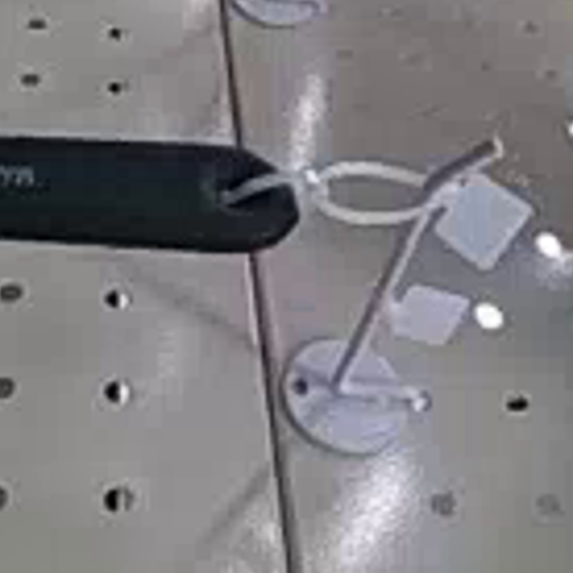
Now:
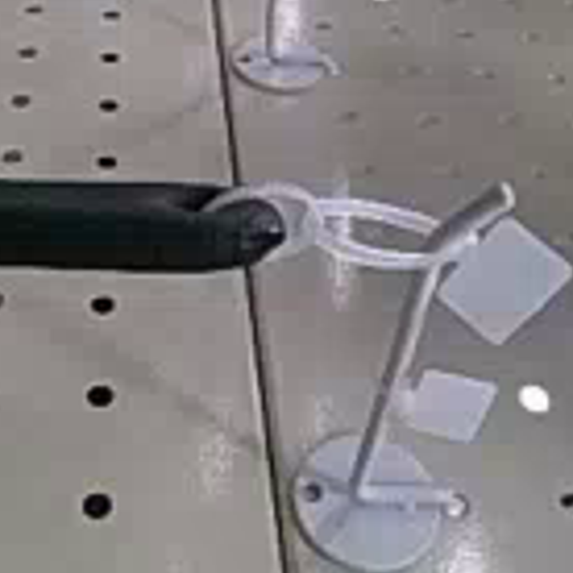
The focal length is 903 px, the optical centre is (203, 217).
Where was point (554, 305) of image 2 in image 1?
[516, 242]
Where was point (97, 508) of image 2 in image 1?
[115, 394]
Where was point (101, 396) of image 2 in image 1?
[116, 298]
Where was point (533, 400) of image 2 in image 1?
[488, 318]
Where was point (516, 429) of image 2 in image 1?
[474, 342]
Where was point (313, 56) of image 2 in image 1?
out of view
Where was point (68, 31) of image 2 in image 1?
out of view
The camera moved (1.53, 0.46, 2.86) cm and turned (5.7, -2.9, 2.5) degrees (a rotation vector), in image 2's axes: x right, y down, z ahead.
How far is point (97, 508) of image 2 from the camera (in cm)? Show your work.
In image 1: (115, 394)
Lens distortion: small
Without the rotation = (115, 394) rotated by (-5.7, 2.9, -2.5) degrees = (169, 491)
Shift in x = 169 − 97 = 72 px
Pixels from centre = 169 − 203 = -34 px
Depth = (focal length × move right − pixels from centre × move ahead) ÷ shift = (903 × 1.53 − (-34) × 2.86) ÷ 72 = (1381.59 − (-97.24)) ÷ 72 = 1478.83 ÷ 72 = 20.5 cm
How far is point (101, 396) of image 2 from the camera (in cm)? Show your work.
In image 1: (116, 298)
Lens distortion: small
Without the rotation = (116, 298) rotated by (-5.7, 2.9, -2.5) degrees = (167, 392)
Shift in x = 167 − 101 = 66 px
Pixels from centre = 167 − 203 = -36 px
Depth = (focal length × move right − pixels from centre × move ahead) ÷ shift = (903 × 1.53 − (-36) × 2.86) ÷ 66 = (1381.59 − (-102.96)) ÷ 66 = 1484.55 ÷ 66 = 22.5 cm
